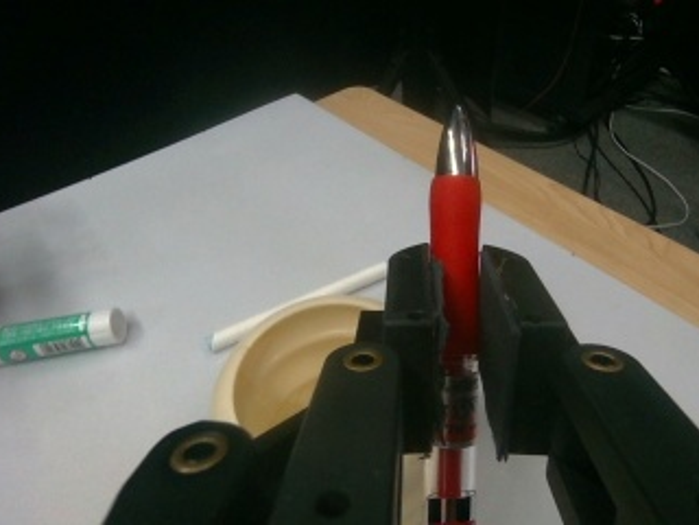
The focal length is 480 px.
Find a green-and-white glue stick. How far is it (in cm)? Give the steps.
Pixel: (40, 333)
Edges: (36, 319), (42, 358)
Size in pixels = √((42 - 36)² + (358 - 319)²) = 39 px
Real size ≈ 2.6 cm
Depth = focal length · real size / size in pixels = 480 · 2.6 / 39 = 32.0 cm
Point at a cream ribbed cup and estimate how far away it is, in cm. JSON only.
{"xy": [285, 362], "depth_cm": 24.1}
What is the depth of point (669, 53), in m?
1.702
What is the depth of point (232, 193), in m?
0.451
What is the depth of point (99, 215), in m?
0.433
